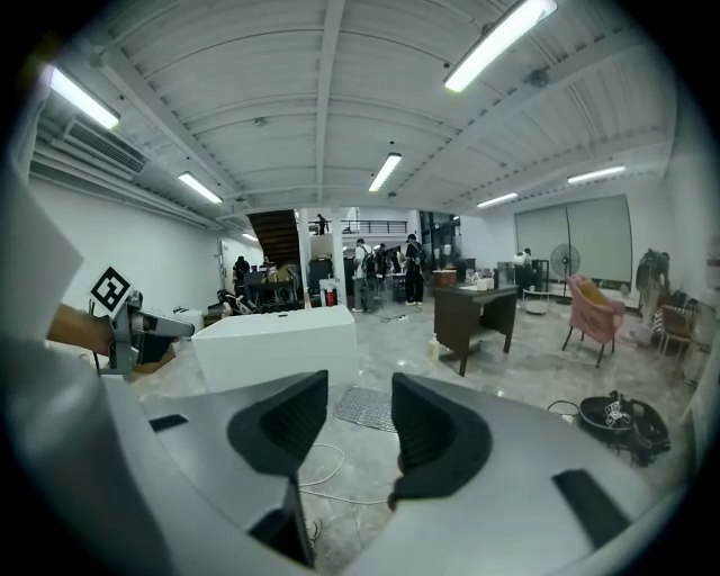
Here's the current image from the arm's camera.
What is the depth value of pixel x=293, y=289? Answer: 3.76 m.
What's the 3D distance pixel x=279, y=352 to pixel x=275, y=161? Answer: 2.88 m.
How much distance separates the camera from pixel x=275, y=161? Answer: 2.20 m.
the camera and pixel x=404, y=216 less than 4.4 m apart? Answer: No.
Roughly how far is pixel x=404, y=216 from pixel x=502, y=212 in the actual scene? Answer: 3.33 m.
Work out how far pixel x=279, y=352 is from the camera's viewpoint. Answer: 1.24 m.
